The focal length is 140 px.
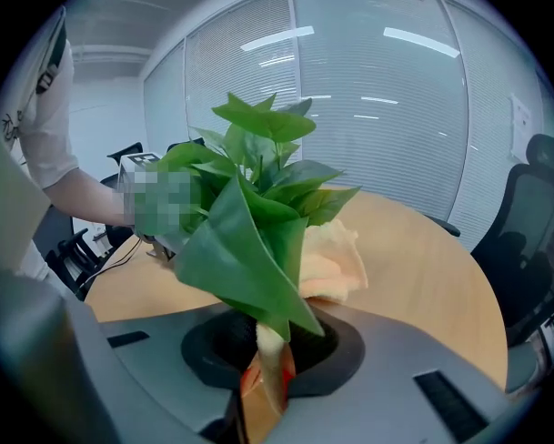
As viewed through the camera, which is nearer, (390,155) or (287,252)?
(287,252)

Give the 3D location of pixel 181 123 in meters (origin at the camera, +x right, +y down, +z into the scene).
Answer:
(-0.975, -1.022, 1.067)

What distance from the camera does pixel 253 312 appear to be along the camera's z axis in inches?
3.06

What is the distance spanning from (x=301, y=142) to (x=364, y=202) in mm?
572

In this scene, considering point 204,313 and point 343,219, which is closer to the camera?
point 204,313

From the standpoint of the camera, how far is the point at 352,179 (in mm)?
796

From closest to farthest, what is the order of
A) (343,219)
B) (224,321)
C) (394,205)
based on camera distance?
(224,321), (343,219), (394,205)

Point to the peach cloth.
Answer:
[336,256]

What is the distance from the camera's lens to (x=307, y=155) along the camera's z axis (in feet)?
2.744

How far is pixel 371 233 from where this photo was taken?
30.3cm

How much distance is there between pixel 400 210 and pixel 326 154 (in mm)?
558

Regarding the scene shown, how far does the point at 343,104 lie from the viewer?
0.614m

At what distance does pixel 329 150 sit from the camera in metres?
0.772

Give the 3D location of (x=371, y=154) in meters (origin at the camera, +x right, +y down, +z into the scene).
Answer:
(0.564, -0.406, 0.683)

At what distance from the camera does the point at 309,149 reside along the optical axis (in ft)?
2.672

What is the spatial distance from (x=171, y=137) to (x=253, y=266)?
1.917m

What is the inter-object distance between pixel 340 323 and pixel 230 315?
0.065 m

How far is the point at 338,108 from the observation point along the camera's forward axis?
2.085 feet
